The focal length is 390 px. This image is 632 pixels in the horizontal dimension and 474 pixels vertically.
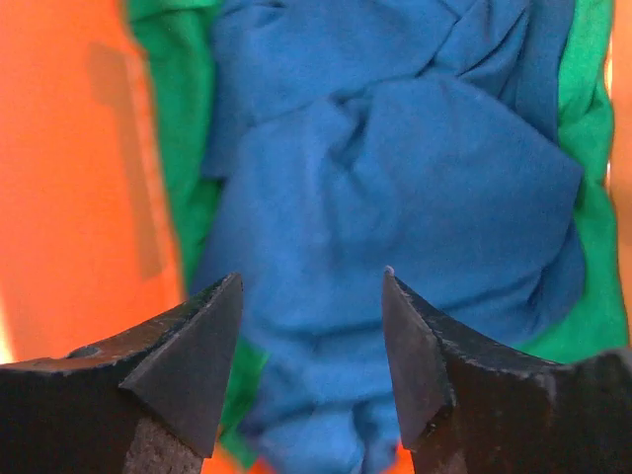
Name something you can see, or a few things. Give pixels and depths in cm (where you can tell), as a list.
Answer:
- orange tub (68, 197): 15.5 cm
- blue t-shirt (395, 168): 20.5 cm
- green t-shirt (173, 128)

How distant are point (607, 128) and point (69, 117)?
0.255 m

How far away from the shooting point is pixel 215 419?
0.115m

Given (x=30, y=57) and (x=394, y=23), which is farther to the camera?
(x=394, y=23)

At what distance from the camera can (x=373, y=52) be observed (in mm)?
204

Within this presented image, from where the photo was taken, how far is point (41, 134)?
0.146 m

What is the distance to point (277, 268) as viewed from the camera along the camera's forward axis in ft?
0.696

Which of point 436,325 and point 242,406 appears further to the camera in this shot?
point 242,406

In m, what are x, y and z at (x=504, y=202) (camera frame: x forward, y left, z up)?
(0.203, -0.094, 0.017)

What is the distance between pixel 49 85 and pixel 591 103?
10.02 inches

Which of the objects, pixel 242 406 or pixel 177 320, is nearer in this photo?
pixel 177 320

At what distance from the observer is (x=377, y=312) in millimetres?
222

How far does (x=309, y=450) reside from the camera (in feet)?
0.760

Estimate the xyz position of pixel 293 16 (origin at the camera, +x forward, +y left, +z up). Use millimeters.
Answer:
(202, 16, 115)

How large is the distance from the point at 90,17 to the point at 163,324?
153mm

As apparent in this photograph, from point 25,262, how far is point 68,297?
2.2 centimetres

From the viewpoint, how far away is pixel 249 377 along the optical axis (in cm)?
23.3

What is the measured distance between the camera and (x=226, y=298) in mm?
126
